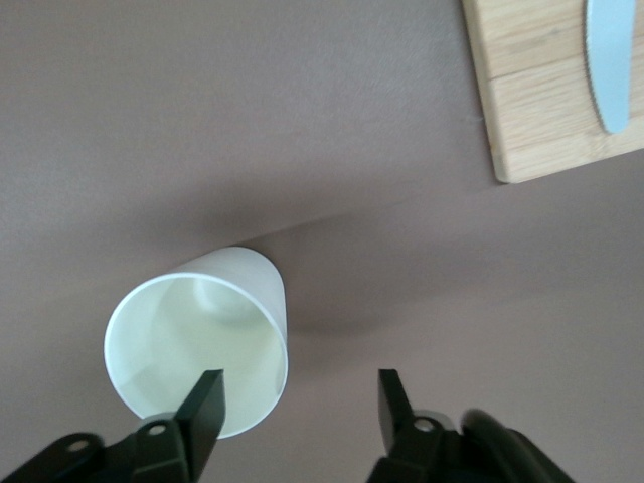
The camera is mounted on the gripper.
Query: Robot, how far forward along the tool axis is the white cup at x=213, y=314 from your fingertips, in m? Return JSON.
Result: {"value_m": 0.073}
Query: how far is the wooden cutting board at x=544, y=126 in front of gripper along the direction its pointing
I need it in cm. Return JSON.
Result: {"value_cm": 4.8}
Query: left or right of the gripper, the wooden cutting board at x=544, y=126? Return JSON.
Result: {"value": "right"}
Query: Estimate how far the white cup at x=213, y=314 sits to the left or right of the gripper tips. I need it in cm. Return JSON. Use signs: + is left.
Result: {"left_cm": 5.5}
